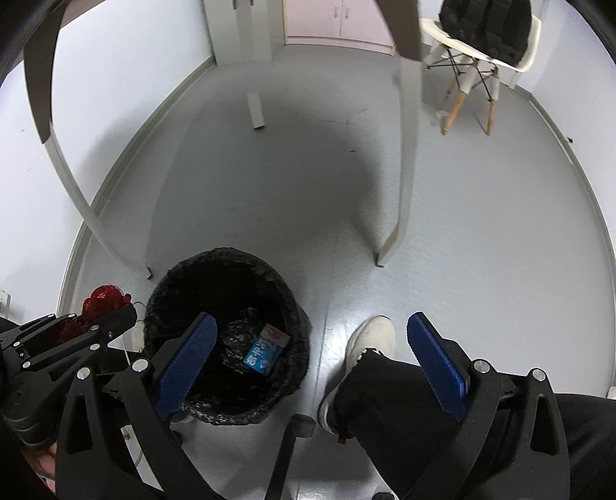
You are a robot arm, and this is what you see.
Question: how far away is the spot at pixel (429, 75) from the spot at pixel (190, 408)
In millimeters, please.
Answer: They're about 1862 millimeters apart.

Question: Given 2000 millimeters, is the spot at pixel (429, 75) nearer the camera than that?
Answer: yes

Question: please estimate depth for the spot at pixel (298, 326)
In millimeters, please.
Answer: 293 millimeters from the camera.

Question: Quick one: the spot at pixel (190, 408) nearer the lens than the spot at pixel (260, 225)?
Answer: yes

